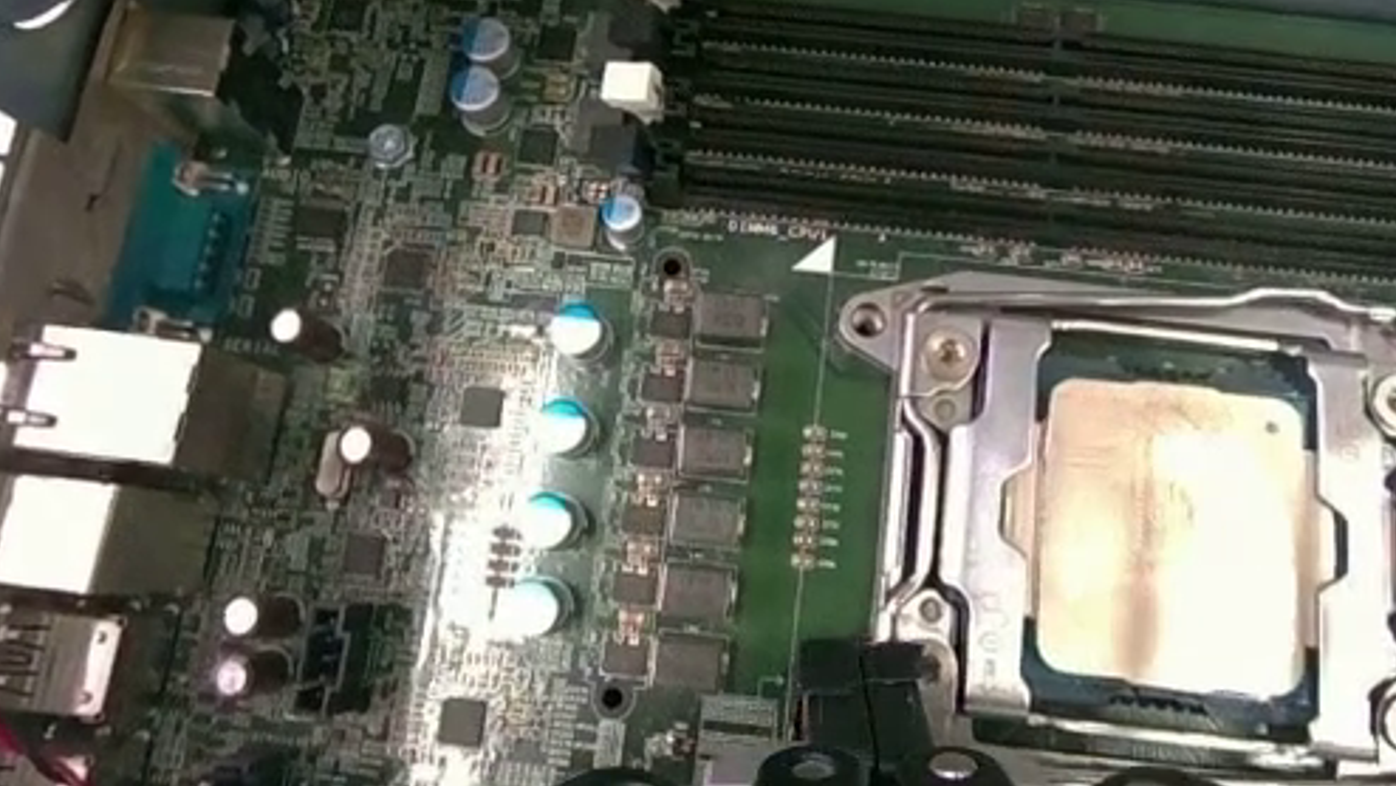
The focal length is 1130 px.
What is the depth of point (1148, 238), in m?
0.181
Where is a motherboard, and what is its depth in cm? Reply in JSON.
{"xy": [611, 388], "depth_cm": 17.6}
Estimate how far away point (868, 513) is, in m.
0.171
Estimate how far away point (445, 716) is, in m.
0.163
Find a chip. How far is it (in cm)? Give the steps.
Position in the image: (688, 660)
Endpoints: (654, 663), (724, 663)
Span in pixels = 724 - 654 = 70 px
Real span: about 1.0 cm
Depth = focal length * real span / span in pixels = 1130 * 1.0 / 70 = 16.1 cm
